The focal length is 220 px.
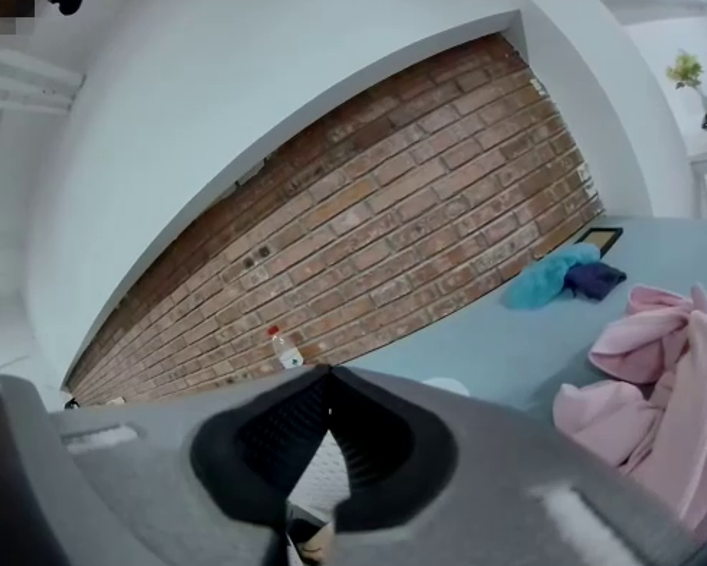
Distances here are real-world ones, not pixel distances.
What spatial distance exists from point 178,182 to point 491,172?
902mm

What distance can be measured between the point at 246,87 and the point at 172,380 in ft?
4.278

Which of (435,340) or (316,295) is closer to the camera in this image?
(435,340)

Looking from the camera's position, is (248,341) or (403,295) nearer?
(403,295)

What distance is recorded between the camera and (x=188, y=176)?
18.25 inches

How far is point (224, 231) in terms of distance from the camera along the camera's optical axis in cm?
63.5

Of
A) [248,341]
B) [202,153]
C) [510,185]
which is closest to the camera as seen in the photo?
[202,153]

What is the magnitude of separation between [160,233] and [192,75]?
520 mm

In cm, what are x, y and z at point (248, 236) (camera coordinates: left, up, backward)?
(33.2, 14.7, -63.2)

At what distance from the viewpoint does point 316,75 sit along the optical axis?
377mm

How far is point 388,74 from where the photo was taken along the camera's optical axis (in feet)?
1.393

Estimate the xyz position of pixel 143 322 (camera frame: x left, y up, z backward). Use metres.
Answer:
(1.027, -0.229, -0.796)

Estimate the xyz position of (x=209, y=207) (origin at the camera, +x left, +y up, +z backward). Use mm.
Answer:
(488, 254, -618)

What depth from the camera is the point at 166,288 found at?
28.44 inches

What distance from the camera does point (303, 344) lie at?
0.706 meters

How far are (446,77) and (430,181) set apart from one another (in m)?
0.332

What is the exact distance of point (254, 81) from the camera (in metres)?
0.386

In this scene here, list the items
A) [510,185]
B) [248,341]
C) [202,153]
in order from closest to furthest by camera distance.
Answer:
[202,153] → [510,185] → [248,341]

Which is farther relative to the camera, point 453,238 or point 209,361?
point 209,361

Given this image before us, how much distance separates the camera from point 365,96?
1.623ft

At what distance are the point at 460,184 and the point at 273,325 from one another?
71.9 centimetres

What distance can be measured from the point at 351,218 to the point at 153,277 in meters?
0.885

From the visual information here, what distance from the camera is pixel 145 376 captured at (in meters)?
0.902
